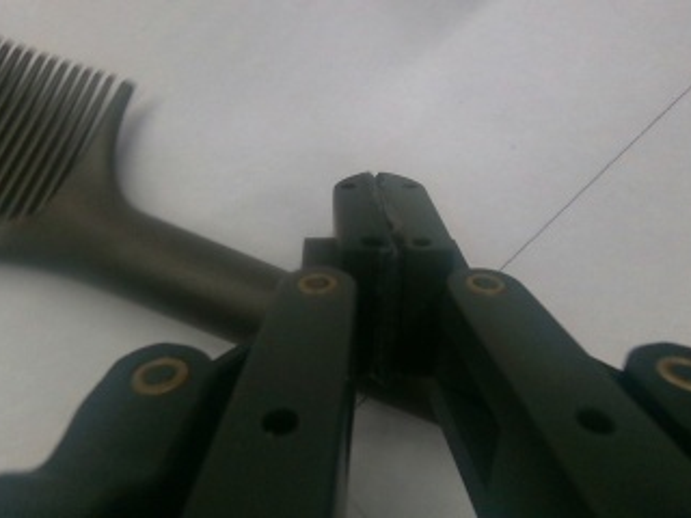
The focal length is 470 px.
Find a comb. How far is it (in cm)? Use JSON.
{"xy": [5, 115], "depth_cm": 10.8}
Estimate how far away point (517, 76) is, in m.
0.127
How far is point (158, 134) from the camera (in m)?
0.113
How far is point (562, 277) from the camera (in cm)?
12.3
